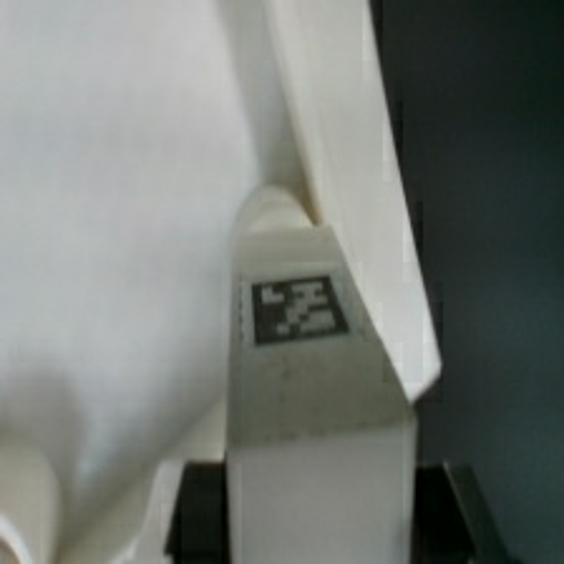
Could you tell me how far apart the point at [144, 318] and the spot at [127, 253] really are?
Answer:
Around 1.6 cm
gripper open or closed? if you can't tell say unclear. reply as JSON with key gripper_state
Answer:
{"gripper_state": "unclear"}
what depth is the point at [144, 318] at
Answer:
Around 15.4 cm
what is distance of the spot at [127, 253] to the camera
Answer:
Around 14.9 cm
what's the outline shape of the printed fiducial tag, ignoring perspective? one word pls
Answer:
Square
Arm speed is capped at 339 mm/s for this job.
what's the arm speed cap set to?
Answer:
The arm speed cap is 339 mm/s.
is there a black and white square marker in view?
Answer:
Yes, there's one on the top of the grey block-like part.
